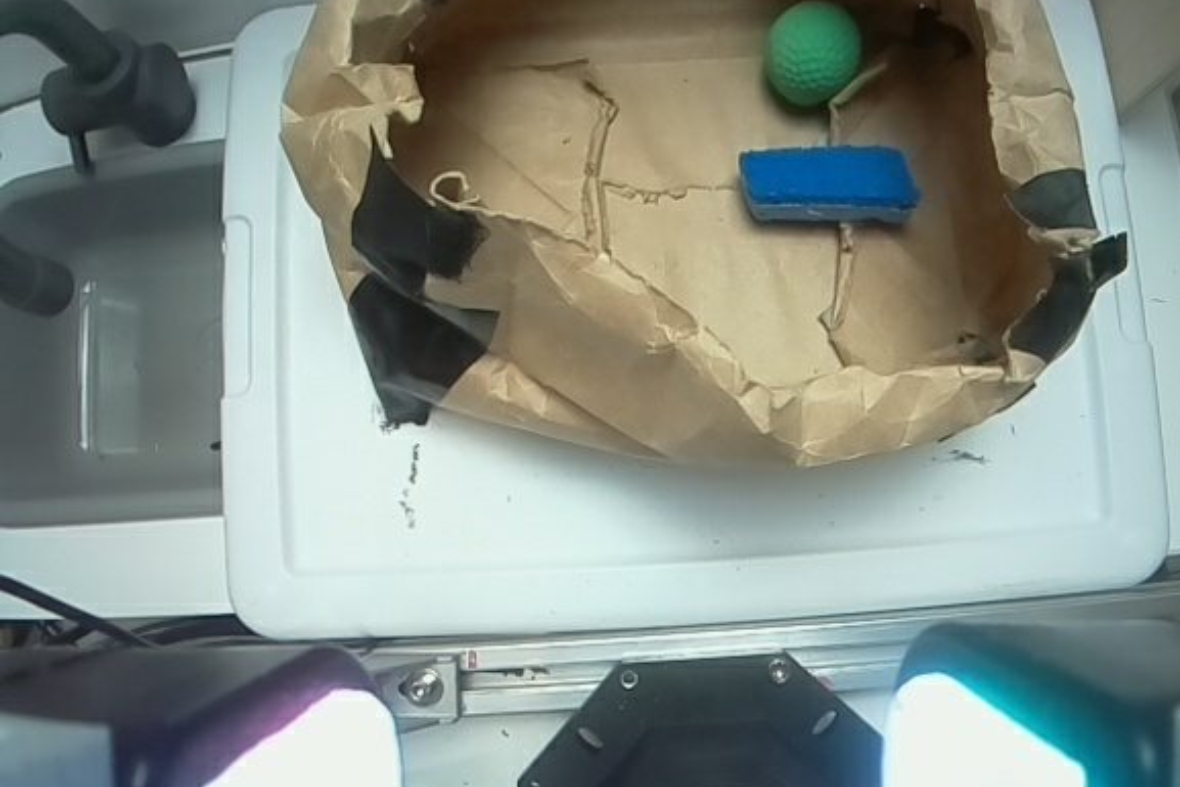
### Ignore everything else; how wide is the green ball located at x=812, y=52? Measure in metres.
That'd be about 0.046 m.

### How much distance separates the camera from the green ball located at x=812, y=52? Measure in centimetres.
Roughly 28.5 cm.

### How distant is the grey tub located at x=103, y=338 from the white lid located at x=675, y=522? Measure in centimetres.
approx 28.9 cm

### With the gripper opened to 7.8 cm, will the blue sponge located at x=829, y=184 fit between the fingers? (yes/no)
yes

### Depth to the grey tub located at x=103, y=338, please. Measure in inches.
Approximately 12.2 in.

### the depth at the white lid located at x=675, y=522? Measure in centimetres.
It's about 29.6 cm away.

